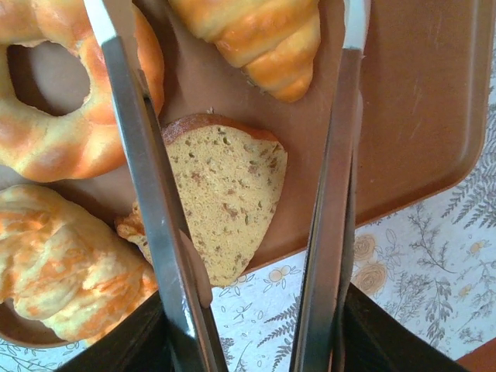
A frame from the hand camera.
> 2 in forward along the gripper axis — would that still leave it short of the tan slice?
Yes.
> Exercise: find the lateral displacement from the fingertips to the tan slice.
Left 0.5 in.
